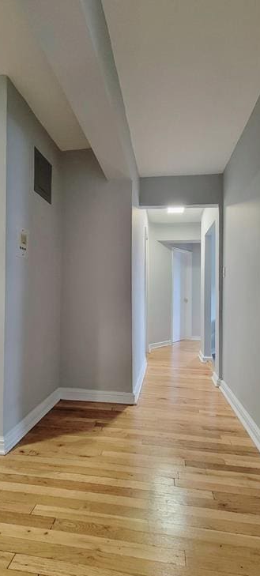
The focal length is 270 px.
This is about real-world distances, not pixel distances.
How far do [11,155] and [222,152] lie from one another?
2.05 meters

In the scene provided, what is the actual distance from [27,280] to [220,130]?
215cm

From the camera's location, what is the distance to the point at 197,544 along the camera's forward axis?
3.89 feet

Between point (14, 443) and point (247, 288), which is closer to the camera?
point (14, 443)

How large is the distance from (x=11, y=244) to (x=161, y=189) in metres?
2.10

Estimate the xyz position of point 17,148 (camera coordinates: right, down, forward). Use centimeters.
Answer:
(-82, -102, 196)

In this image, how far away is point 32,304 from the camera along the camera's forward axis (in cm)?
220

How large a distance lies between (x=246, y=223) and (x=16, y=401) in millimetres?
2343

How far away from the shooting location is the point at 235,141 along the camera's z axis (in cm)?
259

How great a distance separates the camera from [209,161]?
9.75ft

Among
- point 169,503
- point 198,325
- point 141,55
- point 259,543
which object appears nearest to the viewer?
point 259,543

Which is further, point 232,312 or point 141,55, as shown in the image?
point 232,312

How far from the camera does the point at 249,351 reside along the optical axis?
7.30 ft

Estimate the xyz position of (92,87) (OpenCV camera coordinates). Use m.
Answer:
(-0.22, -1.14, 1.53)

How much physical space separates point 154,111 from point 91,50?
97 centimetres

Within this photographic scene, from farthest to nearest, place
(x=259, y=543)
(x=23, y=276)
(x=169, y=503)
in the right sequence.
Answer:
(x=23, y=276), (x=169, y=503), (x=259, y=543)

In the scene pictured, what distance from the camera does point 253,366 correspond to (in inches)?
83.5

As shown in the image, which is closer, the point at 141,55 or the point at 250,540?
the point at 250,540

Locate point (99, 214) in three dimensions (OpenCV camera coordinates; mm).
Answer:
(-307, -749, 2745)

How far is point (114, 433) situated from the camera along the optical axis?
210 centimetres

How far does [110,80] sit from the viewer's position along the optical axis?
1.65 m

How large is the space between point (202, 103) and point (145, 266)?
2.49 metres

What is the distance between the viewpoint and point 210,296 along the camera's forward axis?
4501mm
